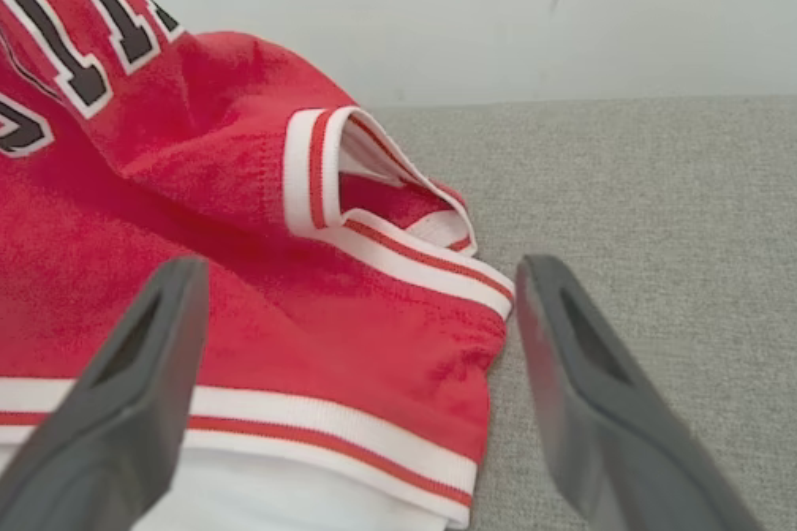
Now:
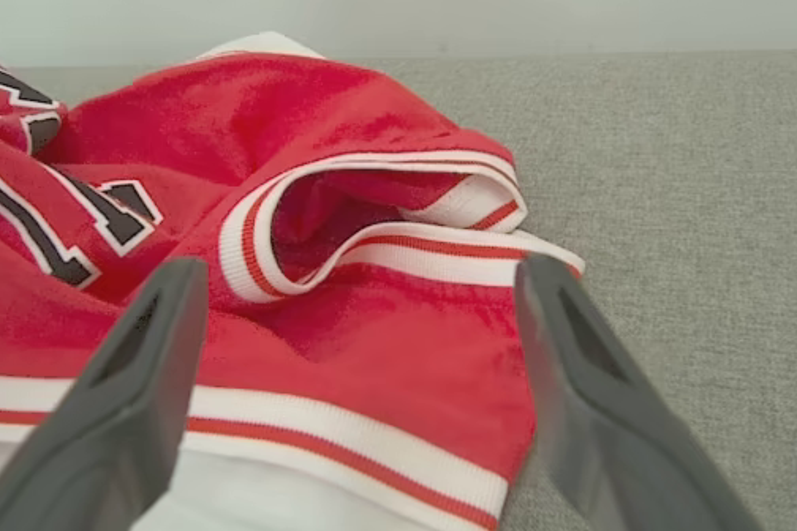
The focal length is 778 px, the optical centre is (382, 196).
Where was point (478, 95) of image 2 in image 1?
[428, 141]
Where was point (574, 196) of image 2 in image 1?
[509, 229]
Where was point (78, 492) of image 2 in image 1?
on the gripper
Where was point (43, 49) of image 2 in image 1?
hidden
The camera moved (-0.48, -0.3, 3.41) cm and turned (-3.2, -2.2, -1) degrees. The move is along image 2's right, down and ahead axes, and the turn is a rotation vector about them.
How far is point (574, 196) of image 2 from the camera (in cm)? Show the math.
Match in image 1: (509, 229)
Lens distortion: small
Corrected for the turn = (509, 229) rotated by (3.2, 2.2, 1) degrees = (540, 188)
Parallax in x = 540 - 574 = -34 px
Pixels from centre = 540 - 382 = 158 px
Depth = (focal length * move right - pixels from centre * move ahead) / parallax = (778 * (-0.48) - 158 * 3.41) / (-34) = (-373.44 - 538.78) / (-34) = -912.22 / (-34) = 26.8 cm
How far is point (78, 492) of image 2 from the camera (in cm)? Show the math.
Match in image 1: it moves with the camera, so can't triangulate
Depth ≈ 7.1 cm
